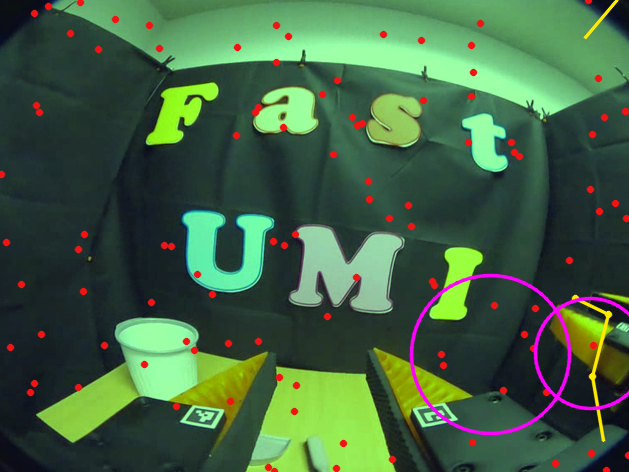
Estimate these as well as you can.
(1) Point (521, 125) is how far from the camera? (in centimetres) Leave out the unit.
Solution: 53.5
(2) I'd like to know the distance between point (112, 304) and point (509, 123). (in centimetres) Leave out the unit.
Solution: 125.0
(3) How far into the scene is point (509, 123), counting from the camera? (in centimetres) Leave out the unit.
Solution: 54.0
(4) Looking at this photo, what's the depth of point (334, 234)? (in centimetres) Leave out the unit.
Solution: 56.9
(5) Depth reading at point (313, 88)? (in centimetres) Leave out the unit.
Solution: 56.7
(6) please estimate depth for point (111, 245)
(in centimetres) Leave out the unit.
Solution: 58.2
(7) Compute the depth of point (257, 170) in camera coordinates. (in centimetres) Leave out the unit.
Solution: 58.4
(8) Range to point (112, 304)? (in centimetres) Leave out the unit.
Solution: 57.4
